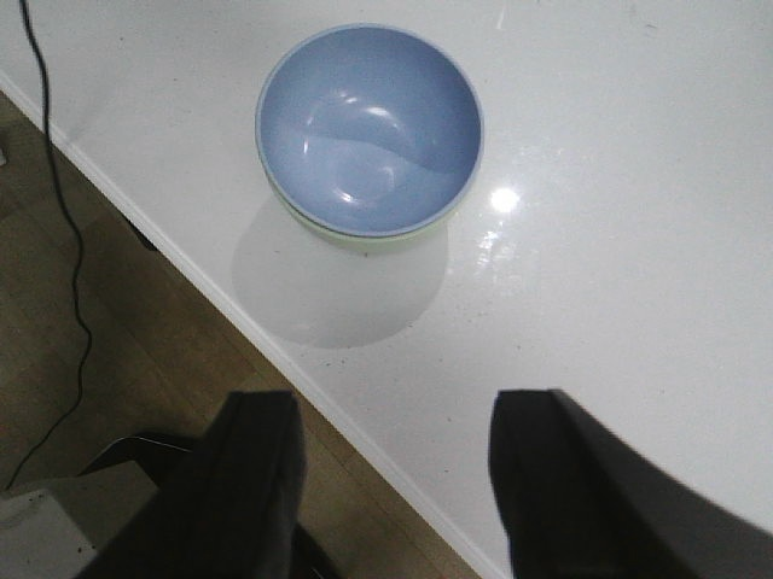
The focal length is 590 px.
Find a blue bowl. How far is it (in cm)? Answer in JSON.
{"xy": [368, 115], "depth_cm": 41.2}
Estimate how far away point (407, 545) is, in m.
1.009
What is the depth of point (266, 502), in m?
0.082
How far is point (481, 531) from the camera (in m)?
0.334
